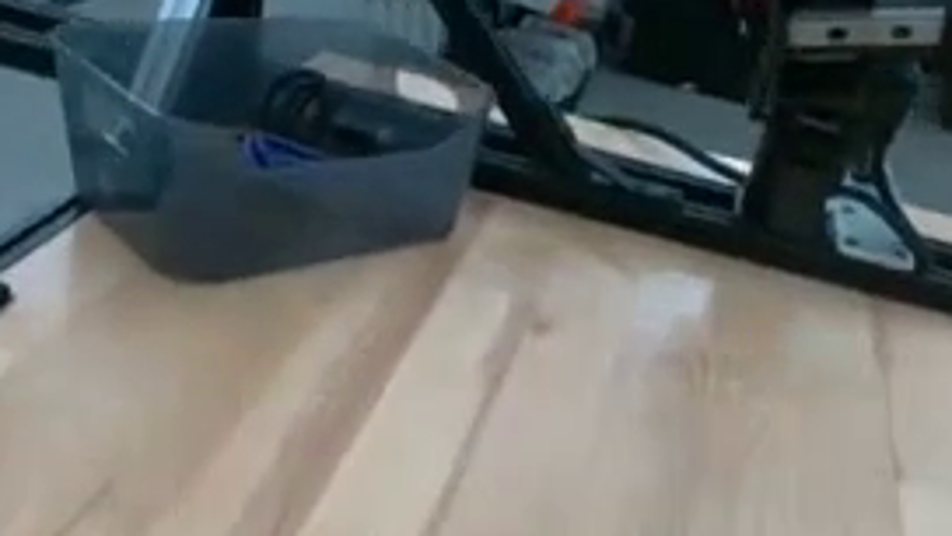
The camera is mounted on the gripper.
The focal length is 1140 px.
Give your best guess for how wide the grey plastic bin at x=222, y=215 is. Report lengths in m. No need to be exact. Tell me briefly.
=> The width of the grey plastic bin at x=222, y=215 is 0.20 m.
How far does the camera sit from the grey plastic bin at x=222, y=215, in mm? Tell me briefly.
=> The grey plastic bin at x=222, y=215 has a depth from the camera of 518 mm.
